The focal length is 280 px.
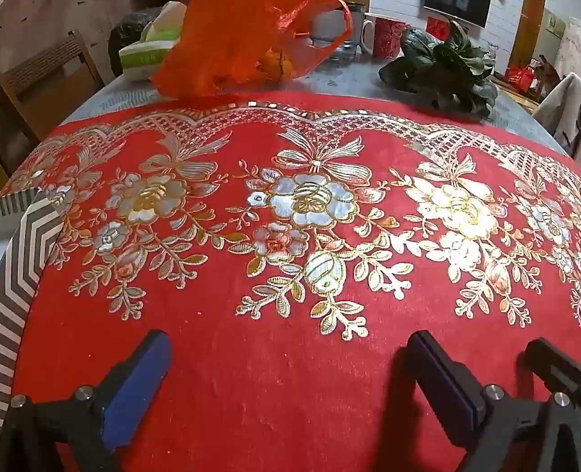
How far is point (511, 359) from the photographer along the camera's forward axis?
99 mm

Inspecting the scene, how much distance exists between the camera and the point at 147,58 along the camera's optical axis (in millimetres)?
320

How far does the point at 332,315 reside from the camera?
120 mm

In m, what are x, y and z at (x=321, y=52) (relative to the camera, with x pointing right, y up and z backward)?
(0.038, 0.225, -0.283)

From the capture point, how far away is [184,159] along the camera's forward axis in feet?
0.647

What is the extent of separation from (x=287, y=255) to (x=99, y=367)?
11.2 centimetres

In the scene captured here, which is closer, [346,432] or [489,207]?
[346,432]

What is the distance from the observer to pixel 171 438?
83 millimetres

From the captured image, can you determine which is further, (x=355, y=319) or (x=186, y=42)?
(x=186, y=42)

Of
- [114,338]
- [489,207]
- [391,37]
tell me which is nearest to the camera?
[114,338]

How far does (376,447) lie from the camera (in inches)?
3.23

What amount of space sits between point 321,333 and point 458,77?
0.328 metres

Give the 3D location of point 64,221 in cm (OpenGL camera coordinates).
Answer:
(-17.2, 1.4, -15.9)

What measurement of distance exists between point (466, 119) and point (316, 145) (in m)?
0.216

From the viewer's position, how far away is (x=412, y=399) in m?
0.094

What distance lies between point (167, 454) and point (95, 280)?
0.336 ft

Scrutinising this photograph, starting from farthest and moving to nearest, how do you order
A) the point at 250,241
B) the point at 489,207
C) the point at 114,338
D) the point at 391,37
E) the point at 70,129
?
the point at 391,37
the point at 70,129
the point at 489,207
the point at 250,241
the point at 114,338

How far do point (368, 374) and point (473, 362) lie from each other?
0.180 feet

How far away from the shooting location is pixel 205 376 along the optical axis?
101 mm

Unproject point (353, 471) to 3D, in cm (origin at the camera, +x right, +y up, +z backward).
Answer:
(2.4, -9.0, -7.6)

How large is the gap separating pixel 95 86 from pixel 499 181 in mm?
1059

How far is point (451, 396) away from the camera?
0.065m

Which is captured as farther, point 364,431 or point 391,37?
point 391,37
